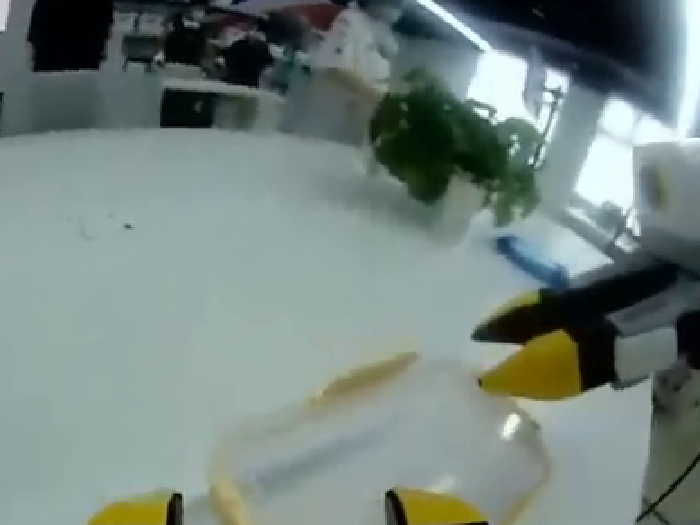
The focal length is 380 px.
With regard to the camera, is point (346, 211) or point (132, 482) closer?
point (132, 482)

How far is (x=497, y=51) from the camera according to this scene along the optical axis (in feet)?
13.267

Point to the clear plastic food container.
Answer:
(384,504)

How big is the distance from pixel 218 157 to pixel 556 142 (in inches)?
167.73

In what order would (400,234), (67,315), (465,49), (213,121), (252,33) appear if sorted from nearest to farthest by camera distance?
1. (67,315)
2. (400,234)
3. (213,121)
4. (252,33)
5. (465,49)

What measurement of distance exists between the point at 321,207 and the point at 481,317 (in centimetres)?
32.7

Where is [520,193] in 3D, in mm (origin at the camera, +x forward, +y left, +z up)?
(718, -350, 148)

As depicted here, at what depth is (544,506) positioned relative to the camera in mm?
231

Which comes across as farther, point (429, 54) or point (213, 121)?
point (429, 54)

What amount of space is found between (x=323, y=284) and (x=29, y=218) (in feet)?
1.295

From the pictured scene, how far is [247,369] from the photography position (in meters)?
0.273

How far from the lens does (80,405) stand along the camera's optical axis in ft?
0.622

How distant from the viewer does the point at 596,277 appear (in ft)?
0.653

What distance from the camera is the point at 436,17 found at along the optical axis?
407.0cm

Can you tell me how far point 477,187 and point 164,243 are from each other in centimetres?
53.4

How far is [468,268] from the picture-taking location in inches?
24.34

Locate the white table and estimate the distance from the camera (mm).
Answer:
[24, 351], 204 mm

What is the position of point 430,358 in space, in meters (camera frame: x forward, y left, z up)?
(0.360, -0.081, -0.091)

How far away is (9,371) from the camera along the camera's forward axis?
18.4cm
